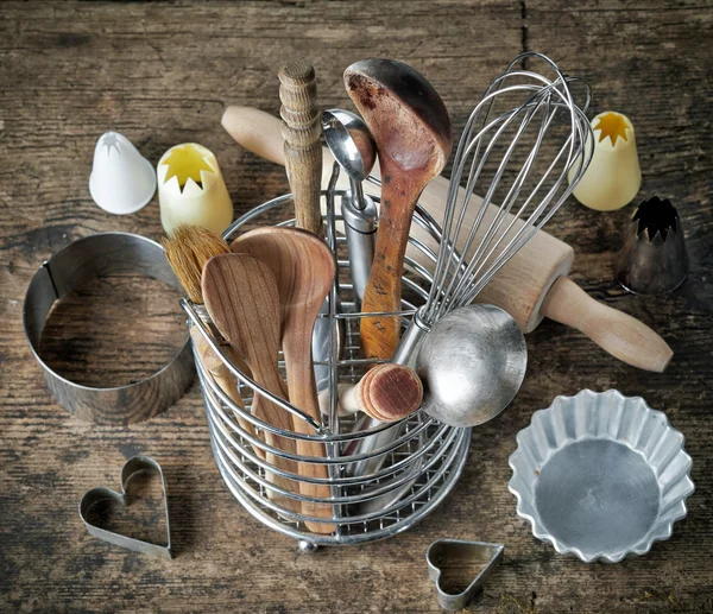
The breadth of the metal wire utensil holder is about 15.4 centimeters.
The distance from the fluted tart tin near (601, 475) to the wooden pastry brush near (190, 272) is 29.8 centimeters.
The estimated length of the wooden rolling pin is 31.7 centimeters.
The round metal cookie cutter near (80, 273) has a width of 10.4 centimeters.
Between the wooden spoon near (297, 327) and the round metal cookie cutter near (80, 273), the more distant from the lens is the round metal cookie cutter.
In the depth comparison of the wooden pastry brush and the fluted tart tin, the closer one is the wooden pastry brush.
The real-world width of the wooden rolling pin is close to 5.7 centimeters.
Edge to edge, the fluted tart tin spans 11.3 centimeters.
